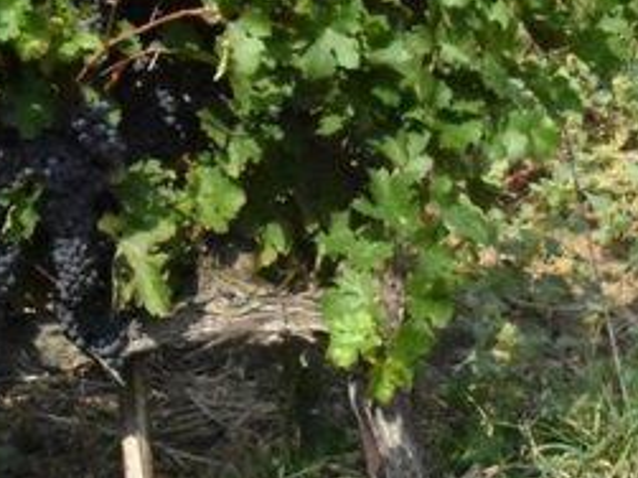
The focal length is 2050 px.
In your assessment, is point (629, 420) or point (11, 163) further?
point (629, 420)

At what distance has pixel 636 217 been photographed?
583 cm

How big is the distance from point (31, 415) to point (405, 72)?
65.8 inches

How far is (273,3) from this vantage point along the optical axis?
3571 millimetres

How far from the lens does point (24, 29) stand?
11.4 feet

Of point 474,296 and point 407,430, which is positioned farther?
point 474,296

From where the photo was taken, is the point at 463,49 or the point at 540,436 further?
the point at 540,436

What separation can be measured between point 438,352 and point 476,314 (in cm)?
18

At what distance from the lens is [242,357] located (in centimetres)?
509

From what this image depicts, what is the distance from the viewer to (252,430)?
4.76m

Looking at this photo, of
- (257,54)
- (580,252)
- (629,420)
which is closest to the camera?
(257,54)

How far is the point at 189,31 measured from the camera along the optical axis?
3.72 meters

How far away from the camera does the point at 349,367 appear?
3824 mm

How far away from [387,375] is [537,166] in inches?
93.9

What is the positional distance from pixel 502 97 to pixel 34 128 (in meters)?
0.84

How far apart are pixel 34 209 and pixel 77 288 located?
17cm

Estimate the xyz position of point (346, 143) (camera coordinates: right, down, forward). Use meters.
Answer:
(0.05, -0.18, 3.90)

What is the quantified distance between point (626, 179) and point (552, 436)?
1.61m

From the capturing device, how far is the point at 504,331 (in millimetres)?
5038

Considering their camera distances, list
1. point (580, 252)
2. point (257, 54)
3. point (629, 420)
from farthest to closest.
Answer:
point (580, 252), point (629, 420), point (257, 54)

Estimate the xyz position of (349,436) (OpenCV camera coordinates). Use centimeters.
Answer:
(7, 44, 453)

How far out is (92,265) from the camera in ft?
12.4

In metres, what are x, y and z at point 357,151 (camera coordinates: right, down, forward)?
(0.07, -0.17, 3.91)
